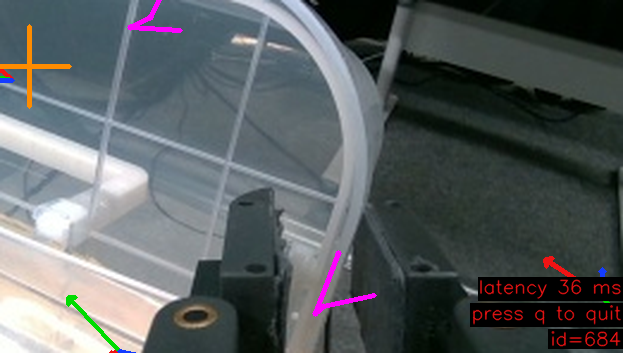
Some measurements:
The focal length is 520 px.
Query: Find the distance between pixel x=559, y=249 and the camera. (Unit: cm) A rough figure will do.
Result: 133 cm
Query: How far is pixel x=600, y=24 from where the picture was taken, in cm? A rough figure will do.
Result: 153 cm
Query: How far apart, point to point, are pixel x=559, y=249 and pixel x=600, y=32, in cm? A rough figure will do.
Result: 64 cm
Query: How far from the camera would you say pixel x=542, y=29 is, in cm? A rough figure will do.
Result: 139 cm
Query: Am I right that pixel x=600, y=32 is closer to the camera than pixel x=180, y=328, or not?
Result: no
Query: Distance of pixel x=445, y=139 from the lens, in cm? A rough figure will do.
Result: 160 cm
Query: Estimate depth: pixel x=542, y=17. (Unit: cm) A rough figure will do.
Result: 154 cm
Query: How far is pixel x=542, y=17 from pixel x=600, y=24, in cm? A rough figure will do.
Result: 15 cm
